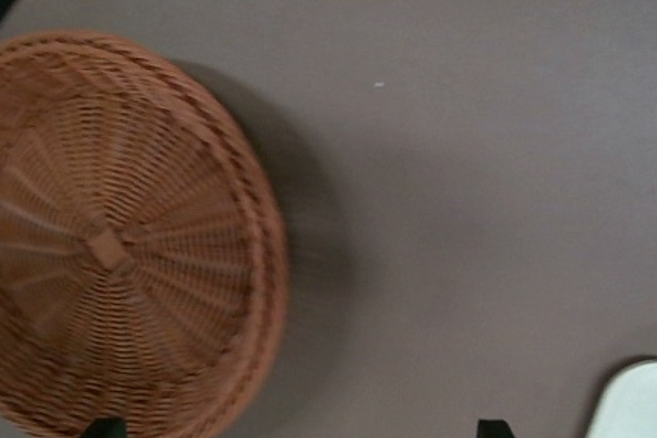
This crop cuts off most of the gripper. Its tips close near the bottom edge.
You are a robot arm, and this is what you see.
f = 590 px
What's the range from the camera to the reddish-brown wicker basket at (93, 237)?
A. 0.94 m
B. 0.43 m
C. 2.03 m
B. 0.43 m

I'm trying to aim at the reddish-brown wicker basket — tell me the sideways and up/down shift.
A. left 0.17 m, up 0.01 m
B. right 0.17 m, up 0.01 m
A. left 0.17 m, up 0.01 m

